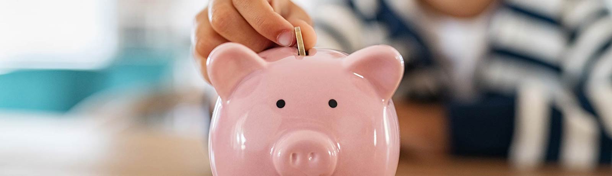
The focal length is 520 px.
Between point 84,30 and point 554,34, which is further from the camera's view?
point 84,30

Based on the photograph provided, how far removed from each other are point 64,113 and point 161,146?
7.62 feet

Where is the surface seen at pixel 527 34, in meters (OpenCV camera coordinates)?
(0.45, -0.11, 1.07)

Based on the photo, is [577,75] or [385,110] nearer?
[385,110]

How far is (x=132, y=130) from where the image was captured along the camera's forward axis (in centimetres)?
128

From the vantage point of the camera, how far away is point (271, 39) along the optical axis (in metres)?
0.46

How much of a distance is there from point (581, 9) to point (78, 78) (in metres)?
2.91

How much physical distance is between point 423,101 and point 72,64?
111 inches

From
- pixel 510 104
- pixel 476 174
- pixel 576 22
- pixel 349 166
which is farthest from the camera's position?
pixel 576 22

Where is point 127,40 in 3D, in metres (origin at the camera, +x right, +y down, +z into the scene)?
(-1.20, -0.32, 3.52)

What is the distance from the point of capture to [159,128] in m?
1.40

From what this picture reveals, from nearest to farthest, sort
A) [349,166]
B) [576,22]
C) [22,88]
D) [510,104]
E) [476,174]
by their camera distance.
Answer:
[349,166] < [476,174] < [510,104] < [576,22] < [22,88]

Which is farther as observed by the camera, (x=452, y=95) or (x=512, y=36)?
(x=452, y=95)

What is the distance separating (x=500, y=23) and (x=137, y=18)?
9.53ft

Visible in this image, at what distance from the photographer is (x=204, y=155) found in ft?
3.10

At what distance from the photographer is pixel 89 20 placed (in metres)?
3.47

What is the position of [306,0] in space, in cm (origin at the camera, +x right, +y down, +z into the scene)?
(0, -49, 292)

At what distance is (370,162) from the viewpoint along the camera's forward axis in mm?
383

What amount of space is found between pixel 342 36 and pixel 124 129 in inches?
23.1

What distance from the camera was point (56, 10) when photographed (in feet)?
11.4

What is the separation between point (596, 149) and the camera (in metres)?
0.92

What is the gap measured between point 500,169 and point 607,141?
262 millimetres

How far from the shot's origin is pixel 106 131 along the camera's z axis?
4.03ft
